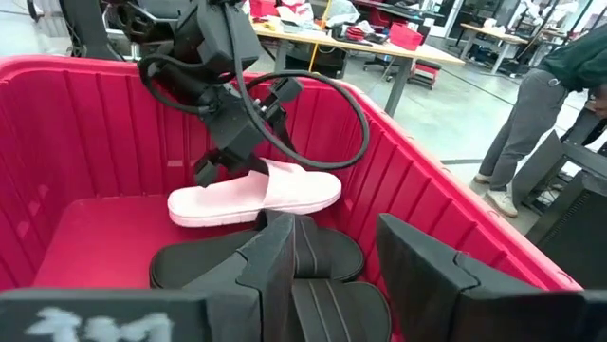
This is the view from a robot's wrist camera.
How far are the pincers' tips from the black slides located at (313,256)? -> 27.6 centimeters
